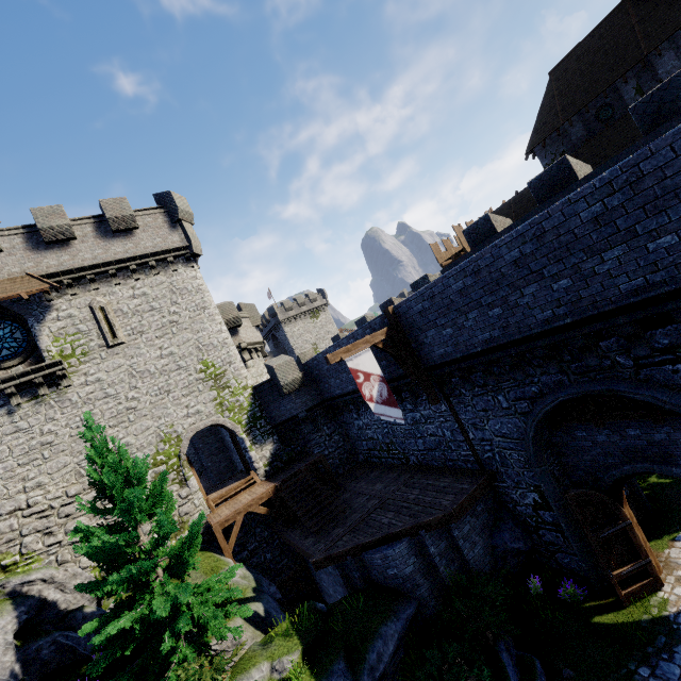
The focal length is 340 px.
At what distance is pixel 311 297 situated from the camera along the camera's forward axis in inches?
2363

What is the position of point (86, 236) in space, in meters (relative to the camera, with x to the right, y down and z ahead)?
(-13.54, -5.54, 18.17)

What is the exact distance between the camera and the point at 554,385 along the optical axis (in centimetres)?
947

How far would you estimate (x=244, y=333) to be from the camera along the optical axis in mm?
25797

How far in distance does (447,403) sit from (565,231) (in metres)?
7.41

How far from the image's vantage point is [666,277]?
6477mm

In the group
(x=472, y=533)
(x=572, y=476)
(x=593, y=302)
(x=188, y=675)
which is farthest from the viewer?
(x=472, y=533)

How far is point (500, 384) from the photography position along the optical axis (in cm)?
1087

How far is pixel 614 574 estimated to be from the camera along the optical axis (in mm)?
9898

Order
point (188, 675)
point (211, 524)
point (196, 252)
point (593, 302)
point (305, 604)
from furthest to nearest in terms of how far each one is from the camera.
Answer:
1. point (196, 252)
2. point (211, 524)
3. point (305, 604)
4. point (188, 675)
5. point (593, 302)

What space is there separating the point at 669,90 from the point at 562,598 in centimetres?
1451

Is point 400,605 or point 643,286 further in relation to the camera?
point 400,605

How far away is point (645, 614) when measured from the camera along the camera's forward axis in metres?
9.44

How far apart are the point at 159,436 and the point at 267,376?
10432 mm

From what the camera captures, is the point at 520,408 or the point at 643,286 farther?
the point at 520,408

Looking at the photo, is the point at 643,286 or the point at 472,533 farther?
the point at 472,533

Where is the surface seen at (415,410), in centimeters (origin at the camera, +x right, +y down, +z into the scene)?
(325, 302, 1474)

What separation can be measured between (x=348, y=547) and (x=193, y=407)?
1119cm

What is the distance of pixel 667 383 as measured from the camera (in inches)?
293

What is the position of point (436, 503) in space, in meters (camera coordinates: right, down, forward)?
(3.38, 5.73, 11.95)

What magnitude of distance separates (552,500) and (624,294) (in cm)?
694

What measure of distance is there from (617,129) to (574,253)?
2765 centimetres

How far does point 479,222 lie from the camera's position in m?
13.5
